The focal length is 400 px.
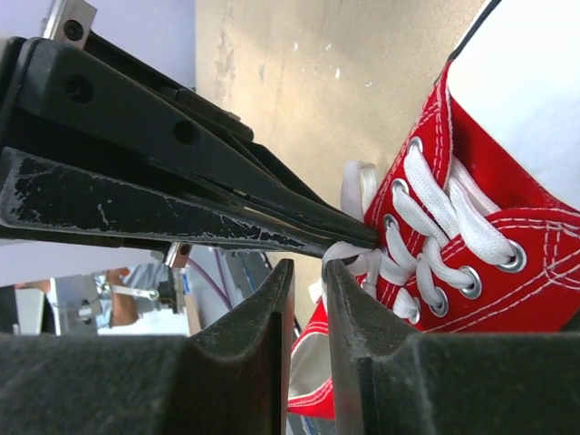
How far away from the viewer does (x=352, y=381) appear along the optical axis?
61mm

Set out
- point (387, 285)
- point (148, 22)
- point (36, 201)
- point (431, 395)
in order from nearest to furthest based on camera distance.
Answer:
point (431, 395) → point (36, 201) → point (387, 285) → point (148, 22)

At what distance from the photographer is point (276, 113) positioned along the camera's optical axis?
14.12 inches

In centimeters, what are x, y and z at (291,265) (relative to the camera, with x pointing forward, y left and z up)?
(13.8, -0.1, -1.7)

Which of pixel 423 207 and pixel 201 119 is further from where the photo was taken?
pixel 201 119

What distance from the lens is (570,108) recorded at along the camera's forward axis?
7.9 cm

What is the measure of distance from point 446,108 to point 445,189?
24mm

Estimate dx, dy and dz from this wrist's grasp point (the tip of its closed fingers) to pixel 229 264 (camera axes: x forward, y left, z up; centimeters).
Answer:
(44.7, 9.7, -5.2)

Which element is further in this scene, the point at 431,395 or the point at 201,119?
the point at 201,119

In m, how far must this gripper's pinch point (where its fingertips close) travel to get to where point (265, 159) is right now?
0.06

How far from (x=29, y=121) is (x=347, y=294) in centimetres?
10.4

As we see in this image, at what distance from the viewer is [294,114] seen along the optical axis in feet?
1.06

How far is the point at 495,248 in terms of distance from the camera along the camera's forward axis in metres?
0.10

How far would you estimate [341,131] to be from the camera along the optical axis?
257mm

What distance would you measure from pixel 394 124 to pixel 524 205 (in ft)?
0.39

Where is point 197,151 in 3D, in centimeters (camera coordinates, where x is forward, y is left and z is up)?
(13.5, 3.1, 2.2)

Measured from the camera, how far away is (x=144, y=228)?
5.26 inches

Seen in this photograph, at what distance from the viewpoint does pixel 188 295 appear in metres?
1.04

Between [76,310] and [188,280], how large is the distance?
1.735ft

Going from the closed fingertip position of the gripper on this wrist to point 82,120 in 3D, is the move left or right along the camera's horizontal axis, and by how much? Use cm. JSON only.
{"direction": "left", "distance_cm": 6.7}

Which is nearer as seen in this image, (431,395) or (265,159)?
(431,395)

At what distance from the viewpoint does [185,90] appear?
16.1cm

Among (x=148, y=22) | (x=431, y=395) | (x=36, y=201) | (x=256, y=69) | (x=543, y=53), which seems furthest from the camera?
(x=148, y=22)

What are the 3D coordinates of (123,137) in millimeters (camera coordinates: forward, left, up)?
(125, 51, 25)

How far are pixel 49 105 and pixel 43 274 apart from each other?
1.13 m

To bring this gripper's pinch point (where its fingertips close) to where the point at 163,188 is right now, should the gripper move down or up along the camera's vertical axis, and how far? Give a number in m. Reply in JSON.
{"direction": "up", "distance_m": 0.027}

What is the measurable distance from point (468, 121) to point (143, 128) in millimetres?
98
